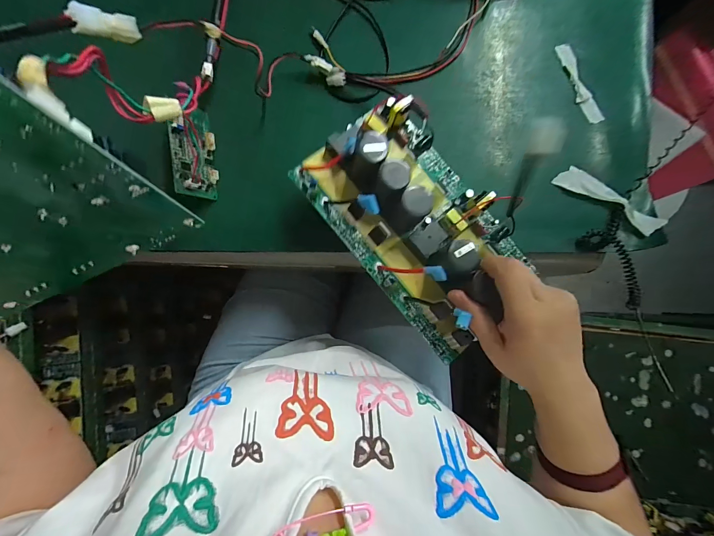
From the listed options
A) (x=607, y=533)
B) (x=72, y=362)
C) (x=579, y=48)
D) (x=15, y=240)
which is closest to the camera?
(x=15, y=240)

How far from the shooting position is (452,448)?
0.245m

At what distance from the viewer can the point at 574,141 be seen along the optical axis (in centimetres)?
36.5

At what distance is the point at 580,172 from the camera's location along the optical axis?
35.6 centimetres

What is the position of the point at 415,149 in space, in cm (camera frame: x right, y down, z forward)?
(6.1, -12.3, 34.9)

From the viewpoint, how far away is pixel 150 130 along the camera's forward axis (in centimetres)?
37.4

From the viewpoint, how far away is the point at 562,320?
0.850ft

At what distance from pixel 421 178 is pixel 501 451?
0.620m

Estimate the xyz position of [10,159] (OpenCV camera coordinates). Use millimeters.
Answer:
(-134, -42, 130)

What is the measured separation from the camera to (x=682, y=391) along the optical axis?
0.653 metres

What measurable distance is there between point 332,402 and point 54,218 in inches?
8.11

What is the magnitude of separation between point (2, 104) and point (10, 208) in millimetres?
58

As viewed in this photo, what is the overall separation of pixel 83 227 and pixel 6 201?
3.4 centimetres

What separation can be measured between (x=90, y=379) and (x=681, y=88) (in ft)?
3.699

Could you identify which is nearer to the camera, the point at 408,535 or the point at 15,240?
the point at 15,240

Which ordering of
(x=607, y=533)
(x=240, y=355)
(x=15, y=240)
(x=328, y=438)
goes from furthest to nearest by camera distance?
(x=240, y=355) → (x=607, y=533) → (x=328, y=438) → (x=15, y=240)

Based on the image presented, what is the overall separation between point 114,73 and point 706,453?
109.7cm

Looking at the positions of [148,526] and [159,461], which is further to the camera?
[159,461]

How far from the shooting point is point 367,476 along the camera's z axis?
0.224m

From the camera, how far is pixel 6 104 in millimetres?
113

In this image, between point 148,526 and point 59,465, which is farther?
point 59,465

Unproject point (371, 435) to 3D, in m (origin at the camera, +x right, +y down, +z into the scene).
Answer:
(0.010, 0.124, 0.249)

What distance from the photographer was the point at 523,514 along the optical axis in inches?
8.72
